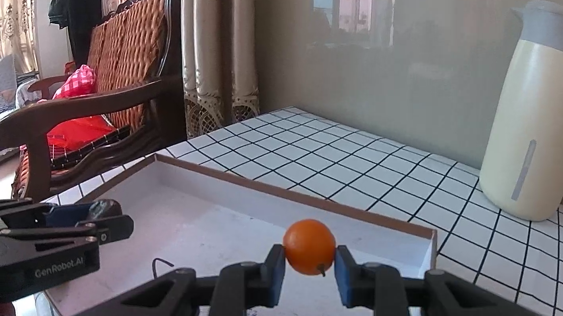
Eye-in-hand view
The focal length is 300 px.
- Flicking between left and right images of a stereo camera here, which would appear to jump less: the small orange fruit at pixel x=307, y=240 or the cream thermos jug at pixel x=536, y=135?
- the cream thermos jug
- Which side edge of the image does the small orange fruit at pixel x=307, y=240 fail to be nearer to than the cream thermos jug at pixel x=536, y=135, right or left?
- right
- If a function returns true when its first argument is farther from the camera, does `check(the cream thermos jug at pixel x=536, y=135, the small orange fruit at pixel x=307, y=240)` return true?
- yes
